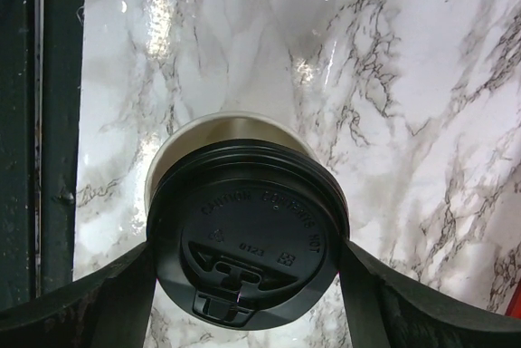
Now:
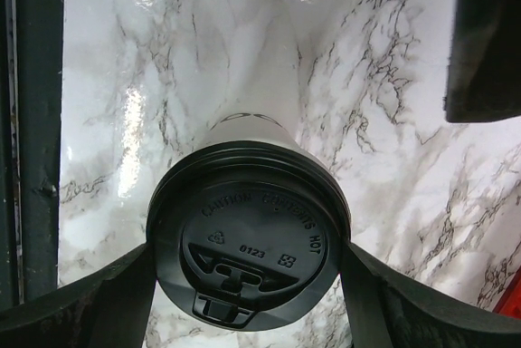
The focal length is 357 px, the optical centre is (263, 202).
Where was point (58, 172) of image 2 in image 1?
[75, 178]
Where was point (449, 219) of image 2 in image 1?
[450, 210]
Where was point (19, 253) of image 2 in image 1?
[37, 261]
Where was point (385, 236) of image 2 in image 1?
[388, 230]
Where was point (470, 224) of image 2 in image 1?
[471, 214]
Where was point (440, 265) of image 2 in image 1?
[446, 258]
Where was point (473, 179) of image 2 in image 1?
[468, 168]
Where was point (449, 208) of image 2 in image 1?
[447, 199]
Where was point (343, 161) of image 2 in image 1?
[339, 155]
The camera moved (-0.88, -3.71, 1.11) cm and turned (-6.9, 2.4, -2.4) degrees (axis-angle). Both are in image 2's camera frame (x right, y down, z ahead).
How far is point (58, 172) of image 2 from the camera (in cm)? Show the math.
In image 1: (75, 178)
Lens distortion: small
Without the rotation = (75, 178) rotated by (6.9, -2.4, 2.4) degrees = (54, 125)
Disparity in y = 125 - 172 = -47 px
Pixels from centre = 125 - 202 = -77 px
Depth = (focal length * move down - pixels from centre * move ahead) / disparity = (357 * (-3.71) - (-77) * 1.11) / (-47) = (-1324.47 - (-85.47)) / (-47) = -1239 / (-47) = 26.4 cm
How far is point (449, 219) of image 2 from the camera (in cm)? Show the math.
In image 1: (450, 210)
Lens distortion: small
Without the rotation = (450, 210) rotated by (6.9, -2.4, 2.4) degrees = (432, 175)
Disparity in y = 175 - 219 = -44 px
Pixels from centre = 175 - 202 = -27 px
Depth = (focal length * move down - pixels from centre * move ahead) / disparity = (357 * (-3.71) - (-27) * 1.11) / (-44) = (-1324.47 - (-29.97)) / (-44) = -1294.5 / (-44) = 29.4 cm
